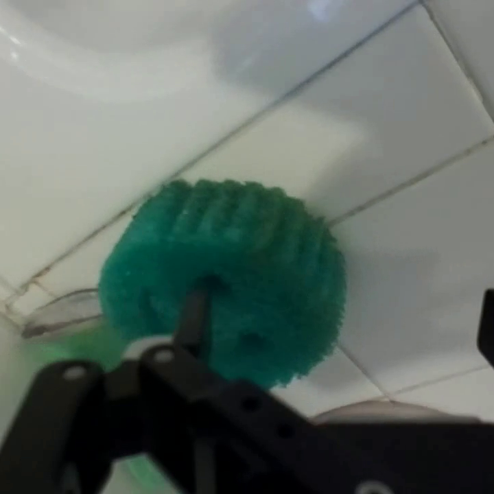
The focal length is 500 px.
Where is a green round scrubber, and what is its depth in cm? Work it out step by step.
Location: (226, 230)
Edges: (126, 231), (341, 320)
Size in the image = √((341 − 126)² + (320 − 231)²) = 233 px
Actual size ≈ 8.9 cm
Distance = focal length × actual size / size in the image = 500 × 8.9 / 233 = 19.1 cm
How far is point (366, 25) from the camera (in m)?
0.159
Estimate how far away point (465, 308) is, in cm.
22.1
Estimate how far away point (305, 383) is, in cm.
27.2
